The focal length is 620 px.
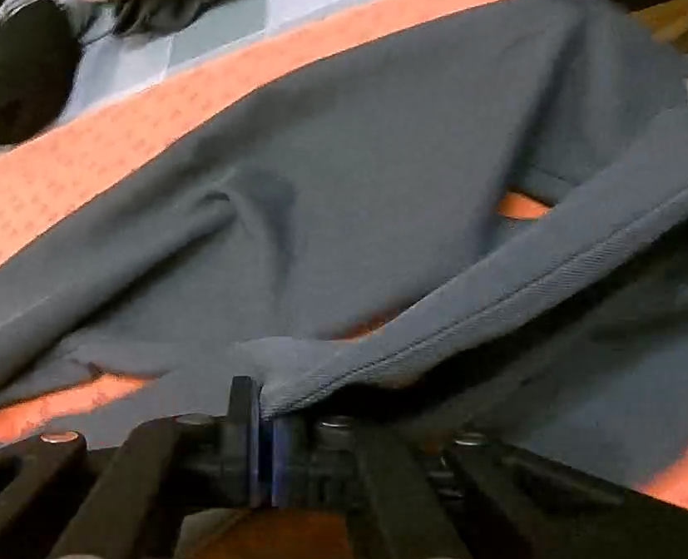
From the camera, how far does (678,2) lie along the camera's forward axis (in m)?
0.750

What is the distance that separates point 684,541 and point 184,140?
356mm

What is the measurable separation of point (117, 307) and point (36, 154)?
24.7cm

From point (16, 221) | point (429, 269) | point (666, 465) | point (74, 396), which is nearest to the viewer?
point (666, 465)

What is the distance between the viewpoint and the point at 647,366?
7.96 inches

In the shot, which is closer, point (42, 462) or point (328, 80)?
point (42, 462)

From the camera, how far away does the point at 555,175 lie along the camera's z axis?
289 millimetres

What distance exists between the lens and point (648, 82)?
0.932ft

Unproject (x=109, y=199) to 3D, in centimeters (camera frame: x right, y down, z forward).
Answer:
(-15.2, -5.1, 37.6)

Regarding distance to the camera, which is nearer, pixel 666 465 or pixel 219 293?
pixel 666 465

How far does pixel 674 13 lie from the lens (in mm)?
752

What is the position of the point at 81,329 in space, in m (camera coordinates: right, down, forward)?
(-0.159, 0.032, 0.349)

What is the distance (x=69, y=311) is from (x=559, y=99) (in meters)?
0.301

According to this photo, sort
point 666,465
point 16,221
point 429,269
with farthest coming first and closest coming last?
point 16,221 → point 429,269 → point 666,465

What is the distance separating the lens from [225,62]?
0.452 meters

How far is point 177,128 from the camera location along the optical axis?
435 mm

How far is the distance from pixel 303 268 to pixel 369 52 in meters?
0.132

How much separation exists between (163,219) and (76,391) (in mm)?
119

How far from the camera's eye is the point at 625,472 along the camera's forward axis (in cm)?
19.3

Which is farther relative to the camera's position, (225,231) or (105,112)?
(105,112)

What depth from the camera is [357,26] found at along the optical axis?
414 millimetres

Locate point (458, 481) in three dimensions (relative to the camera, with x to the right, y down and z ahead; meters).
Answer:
(0.018, 0.030, 0.087)

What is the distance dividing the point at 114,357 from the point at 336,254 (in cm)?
13.9
